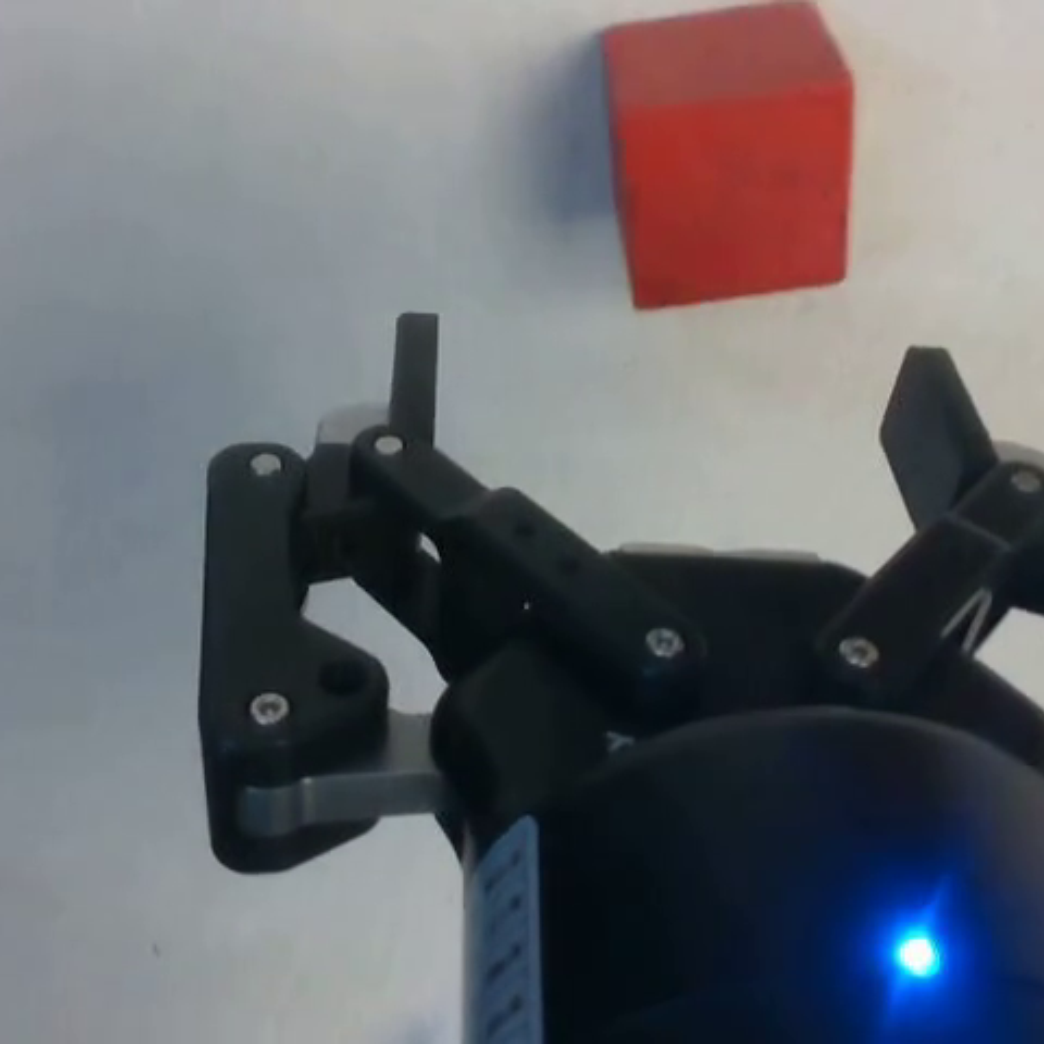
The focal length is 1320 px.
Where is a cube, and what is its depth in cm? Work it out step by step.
Location: (725, 151)
Edges: (614, 165), (852, 139)
Span in pixels = sqrt((852 - 614)^2 + (165 - 139)^2) = 239 px
Physical span ≈ 5.1 cm
Distance from the camera = focal length * physical span / span in pixels = 1320 * 5.1 / 239 = 28.2 cm
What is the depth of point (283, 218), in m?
0.355
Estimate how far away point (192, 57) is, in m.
0.327
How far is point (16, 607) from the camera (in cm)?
44.4
